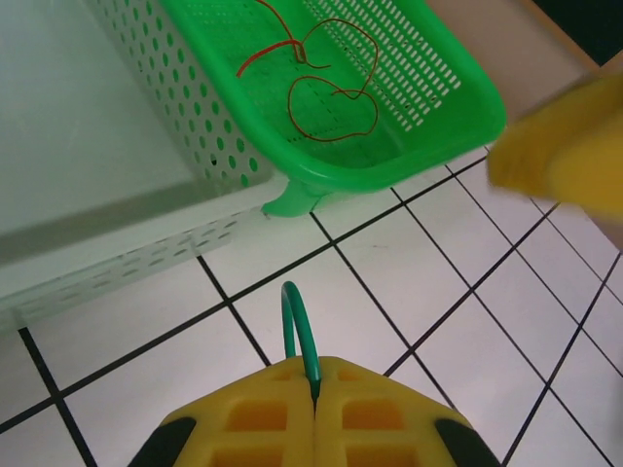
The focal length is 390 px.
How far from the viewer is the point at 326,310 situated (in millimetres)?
273

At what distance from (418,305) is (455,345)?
43 millimetres

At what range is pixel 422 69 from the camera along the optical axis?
1.222 ft

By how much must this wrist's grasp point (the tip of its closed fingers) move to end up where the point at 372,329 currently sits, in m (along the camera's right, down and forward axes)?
(0.044, 0.034, 0.188)

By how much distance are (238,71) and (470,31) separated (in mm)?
430

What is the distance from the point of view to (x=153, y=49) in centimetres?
25.7

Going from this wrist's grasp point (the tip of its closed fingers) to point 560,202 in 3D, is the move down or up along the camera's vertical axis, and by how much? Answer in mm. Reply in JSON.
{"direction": "up", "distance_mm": 44}

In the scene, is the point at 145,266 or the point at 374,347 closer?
the point at 145,266

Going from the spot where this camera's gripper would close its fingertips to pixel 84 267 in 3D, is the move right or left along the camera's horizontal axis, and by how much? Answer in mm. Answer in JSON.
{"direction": "left", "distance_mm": 85}

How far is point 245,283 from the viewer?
0.843ft

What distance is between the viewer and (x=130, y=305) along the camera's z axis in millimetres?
220

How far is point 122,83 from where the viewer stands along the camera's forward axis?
0.956ft

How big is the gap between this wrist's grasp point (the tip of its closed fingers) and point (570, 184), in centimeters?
8.7

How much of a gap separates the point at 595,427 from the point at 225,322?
0.329 metres

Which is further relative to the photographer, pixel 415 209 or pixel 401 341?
pixel 415 209

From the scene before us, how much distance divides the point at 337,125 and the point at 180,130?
162 mm

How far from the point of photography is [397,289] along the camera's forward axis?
0.310 metres

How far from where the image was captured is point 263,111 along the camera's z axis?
34.1 centimetres

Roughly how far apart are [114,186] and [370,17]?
306 mm

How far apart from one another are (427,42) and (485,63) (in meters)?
0.288

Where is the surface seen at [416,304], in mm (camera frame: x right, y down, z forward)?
(86, 55, 311)

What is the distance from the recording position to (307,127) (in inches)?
13.95

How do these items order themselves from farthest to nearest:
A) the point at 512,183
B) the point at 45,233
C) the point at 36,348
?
the point at 45,233 > the point at 36,348 > the point at 512,183

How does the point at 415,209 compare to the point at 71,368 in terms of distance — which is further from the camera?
the point at 415,209

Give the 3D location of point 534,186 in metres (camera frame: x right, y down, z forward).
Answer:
(0.085, -0.019, 0.145)

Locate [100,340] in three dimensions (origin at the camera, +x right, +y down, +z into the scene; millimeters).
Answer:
(-112, 56, 205)

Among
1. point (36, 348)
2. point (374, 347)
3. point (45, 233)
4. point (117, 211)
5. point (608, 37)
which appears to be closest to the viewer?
point (36, 348)
